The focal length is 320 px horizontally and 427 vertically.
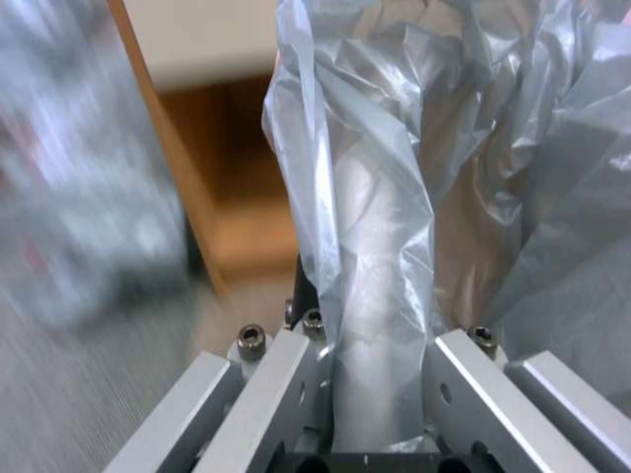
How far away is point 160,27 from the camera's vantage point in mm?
282

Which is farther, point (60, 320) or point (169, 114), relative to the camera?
point (60, 320)

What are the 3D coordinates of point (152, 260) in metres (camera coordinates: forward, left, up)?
(0.389, 0.199, -0.022)

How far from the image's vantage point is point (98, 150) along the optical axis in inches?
17.21

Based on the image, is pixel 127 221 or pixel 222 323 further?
pixel 222 323

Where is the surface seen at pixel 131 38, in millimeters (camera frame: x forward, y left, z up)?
(286, 167, 133)

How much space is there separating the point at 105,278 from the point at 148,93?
190 millimetres

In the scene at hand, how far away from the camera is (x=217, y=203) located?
479mm

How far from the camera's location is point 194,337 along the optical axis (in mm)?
482

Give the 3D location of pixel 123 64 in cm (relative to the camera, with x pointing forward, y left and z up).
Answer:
(51.3, 31.0, 20.7)

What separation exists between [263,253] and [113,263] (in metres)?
0.189

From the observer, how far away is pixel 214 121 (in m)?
0.499

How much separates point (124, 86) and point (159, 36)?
0.256 metres

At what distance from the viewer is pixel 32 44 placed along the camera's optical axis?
57.3cm

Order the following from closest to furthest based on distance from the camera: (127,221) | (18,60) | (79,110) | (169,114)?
1. (169,114)
2. (127,221)
3. (79,110)
4. (18,60)

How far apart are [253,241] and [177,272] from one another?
0.398ft

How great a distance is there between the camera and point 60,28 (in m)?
0.598

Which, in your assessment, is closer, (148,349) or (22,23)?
(148,349)

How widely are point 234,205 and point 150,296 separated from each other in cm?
18.1

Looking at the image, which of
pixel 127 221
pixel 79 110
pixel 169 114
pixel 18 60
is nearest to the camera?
pixel 169 114

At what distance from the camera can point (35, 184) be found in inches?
17.46

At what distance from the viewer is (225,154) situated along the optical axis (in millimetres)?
546

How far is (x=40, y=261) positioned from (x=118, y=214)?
11.4 centimetres
